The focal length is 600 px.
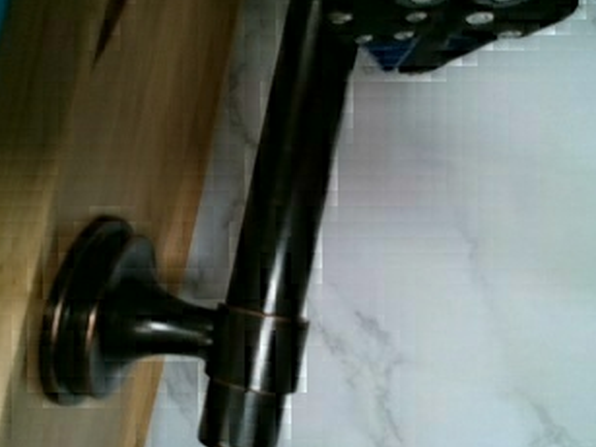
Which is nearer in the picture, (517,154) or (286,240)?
(286,240)

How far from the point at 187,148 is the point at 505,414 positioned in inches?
6.25

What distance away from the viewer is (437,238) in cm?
24.4

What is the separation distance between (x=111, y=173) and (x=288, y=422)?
13.4cm

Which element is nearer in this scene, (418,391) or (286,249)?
(286,249)

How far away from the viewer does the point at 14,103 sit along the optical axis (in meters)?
0.12

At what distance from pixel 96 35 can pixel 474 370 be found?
0.19 metres

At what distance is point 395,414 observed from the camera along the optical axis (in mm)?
238

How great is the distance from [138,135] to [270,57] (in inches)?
4.10

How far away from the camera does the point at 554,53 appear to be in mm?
249

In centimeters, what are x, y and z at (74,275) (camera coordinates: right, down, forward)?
(-5.1, 1.2, 13.7)

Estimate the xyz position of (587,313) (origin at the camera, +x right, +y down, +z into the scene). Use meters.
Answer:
(0.112, 0.035, 0.238)

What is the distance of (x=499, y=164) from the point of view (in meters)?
0.24

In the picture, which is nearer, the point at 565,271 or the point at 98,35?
the point at 98,35

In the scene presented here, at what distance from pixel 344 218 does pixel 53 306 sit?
0.453 feet

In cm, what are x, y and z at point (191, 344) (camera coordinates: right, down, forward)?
(-2.6, 3.0, 14.6)

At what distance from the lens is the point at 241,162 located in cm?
25.0

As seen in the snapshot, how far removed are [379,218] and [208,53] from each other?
0.308 feet

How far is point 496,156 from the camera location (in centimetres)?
24.6

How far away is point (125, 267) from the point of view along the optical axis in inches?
5.87

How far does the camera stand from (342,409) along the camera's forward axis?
9.42 inches
